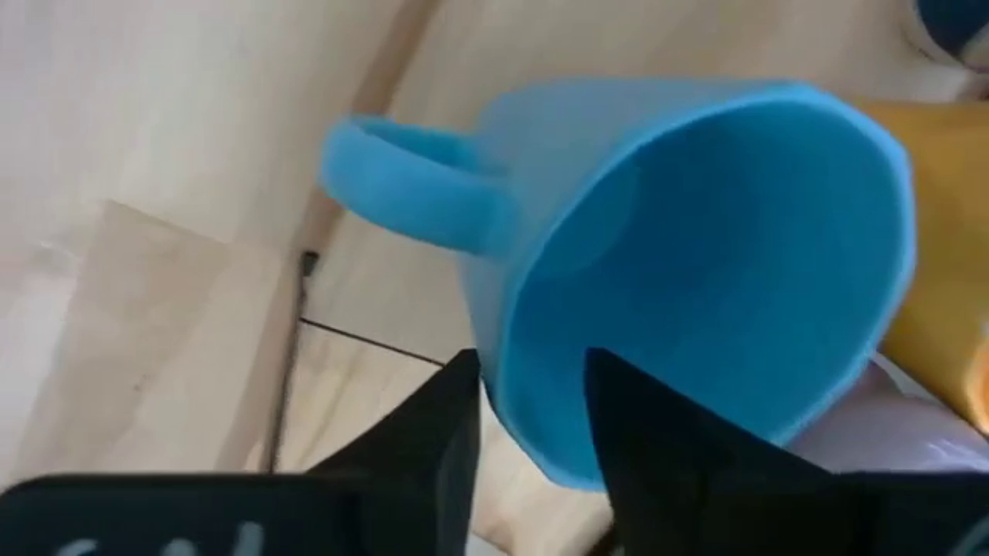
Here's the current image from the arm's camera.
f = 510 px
Operator: Which has fewer pixel columns between it and the image's right edge: the teal mug at pixel (671, 215) or the handle at pixel (399, 169)?
Robot: The teal mug
Operator: If one arm comes in from the left edge of the photo and another from the right, which arm is nearer to the teal mug at pixel (671, 215), left or right?
Robot: Right
Operator: If the handle at pixel (399, 169) and the teal mug at pixel (671, 215) swapped places, would the handle at pixel (399, 169) look bigger to the camera afterward?
Robot: No
